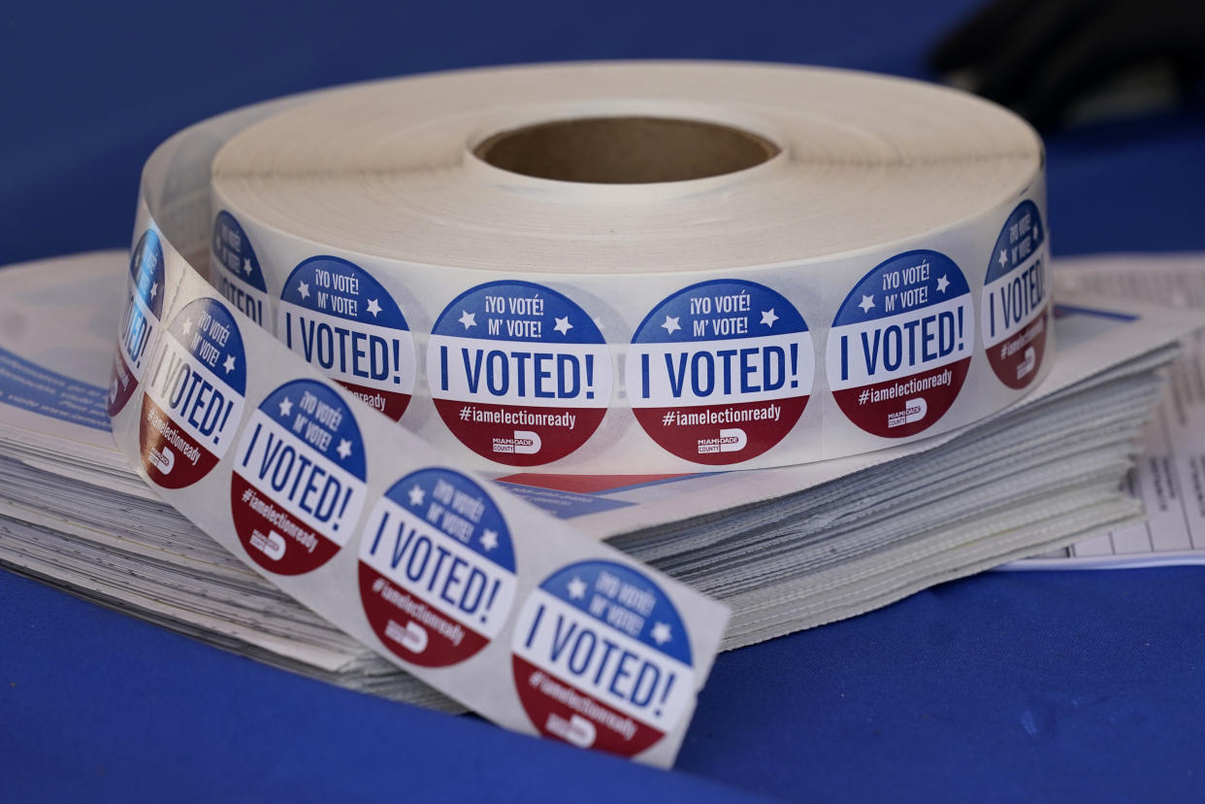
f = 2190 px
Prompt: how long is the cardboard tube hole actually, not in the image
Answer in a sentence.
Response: It measures roughly 81 mm.

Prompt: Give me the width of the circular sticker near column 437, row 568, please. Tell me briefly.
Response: Roughly 39 mm.

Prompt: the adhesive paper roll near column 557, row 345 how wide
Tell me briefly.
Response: roughly 206 mm

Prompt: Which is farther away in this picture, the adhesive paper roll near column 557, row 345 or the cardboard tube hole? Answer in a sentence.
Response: It's the cardboard tube hole.

